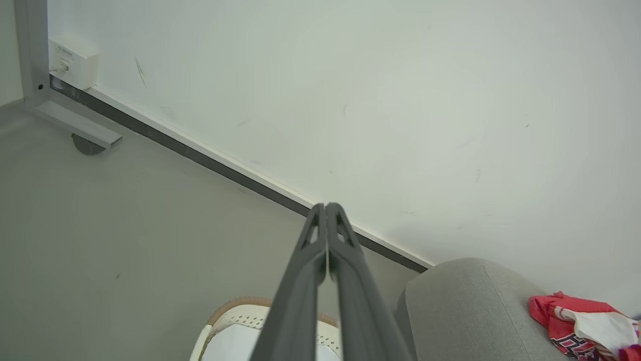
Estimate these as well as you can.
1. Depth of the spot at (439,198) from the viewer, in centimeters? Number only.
74.3
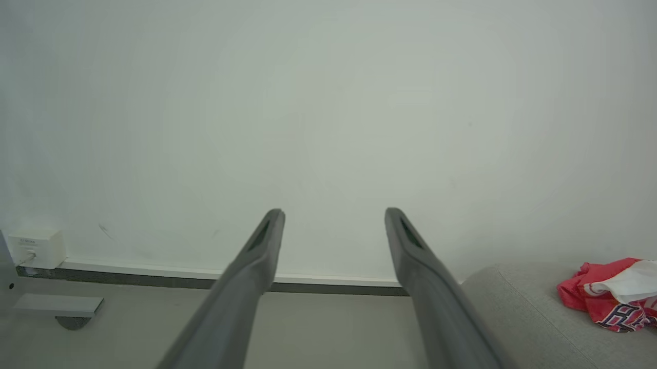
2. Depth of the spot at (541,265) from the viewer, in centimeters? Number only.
55.0
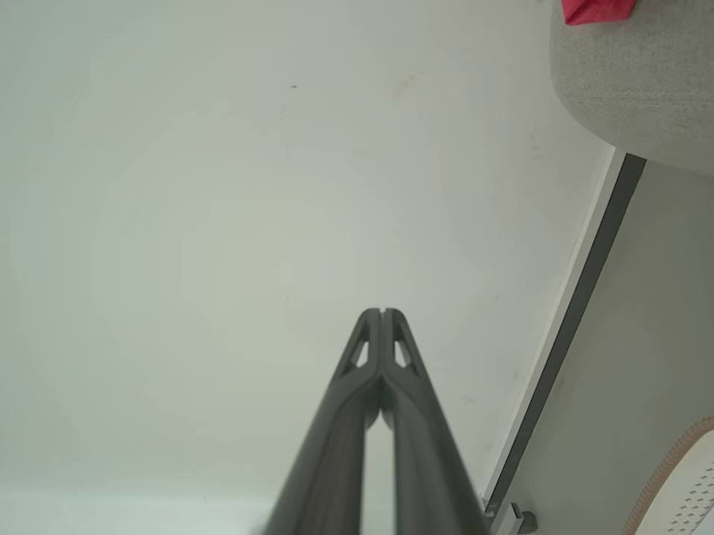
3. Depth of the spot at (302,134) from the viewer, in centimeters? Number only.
58.2
